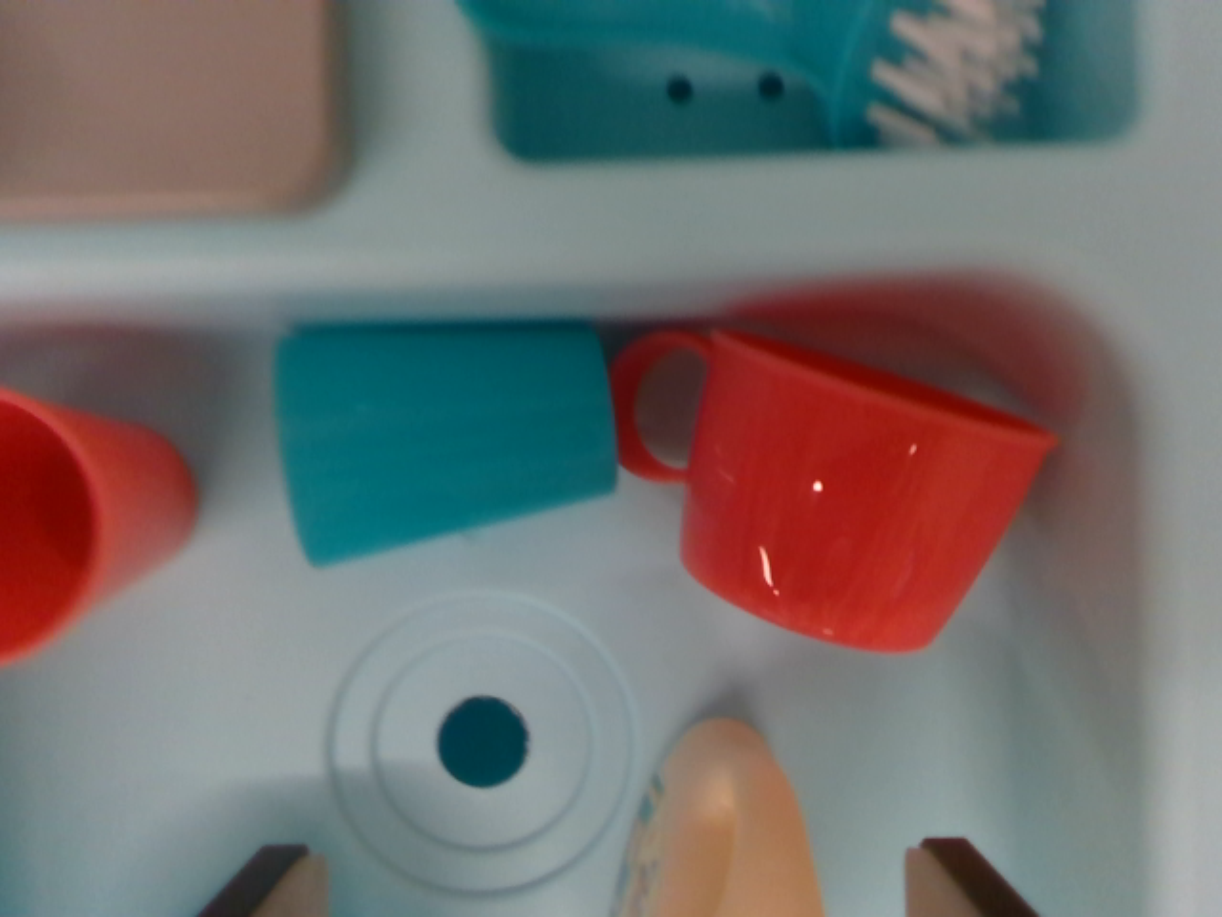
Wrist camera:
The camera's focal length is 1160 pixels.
What is the direct line distance between the glossy red plastic mug at pixel (860, 507) and the pale blue plastic sink basin at pixel (210, 631) (cm)? about 12.5 cm
What's the 3D distance the pinkish-beige flat tray at pixel (163, 106) to the white-bristled brush at pixel (955, 58) (cm)? about 11.1 cm
How about the circular ringed drain fitting, does it exceed 2 cm across? yep
Depth to the pinkish-beige flat tray, please. Answer in cm. about 14.2 cm
Find the distance between the circular ringed drain fitting and the camera. Answer in cm. about 23.0 cm
Of the pale blue plastic sink basin and the white-bristled brush, which sits deeper in the scene? the pale blue plastic sink basin
How far does the teal rectangular plastic caddy lie from the point of view of this shot (cm)? about 20.0 cm
